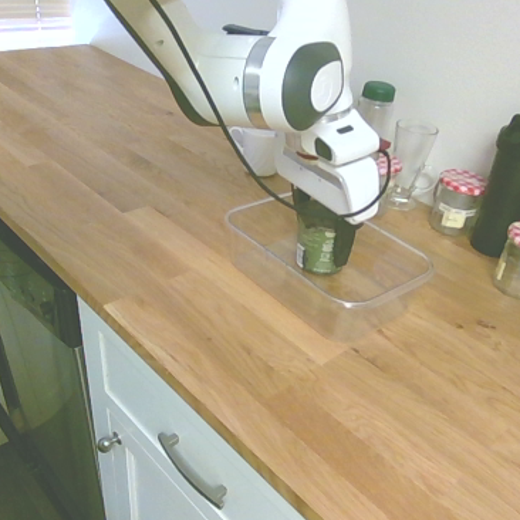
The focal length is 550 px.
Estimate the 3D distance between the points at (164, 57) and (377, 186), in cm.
28.3
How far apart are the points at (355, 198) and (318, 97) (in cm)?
13.7
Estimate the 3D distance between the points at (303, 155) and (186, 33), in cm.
21.3
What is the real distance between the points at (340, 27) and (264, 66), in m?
0.11
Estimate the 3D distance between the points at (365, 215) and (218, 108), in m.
0.22
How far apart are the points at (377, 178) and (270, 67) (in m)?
0.19
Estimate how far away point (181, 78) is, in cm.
58.3
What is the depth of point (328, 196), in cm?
71.2
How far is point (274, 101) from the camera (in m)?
0.56
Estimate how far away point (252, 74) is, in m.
0.56
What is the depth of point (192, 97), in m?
0.60
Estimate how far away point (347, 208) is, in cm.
68.1
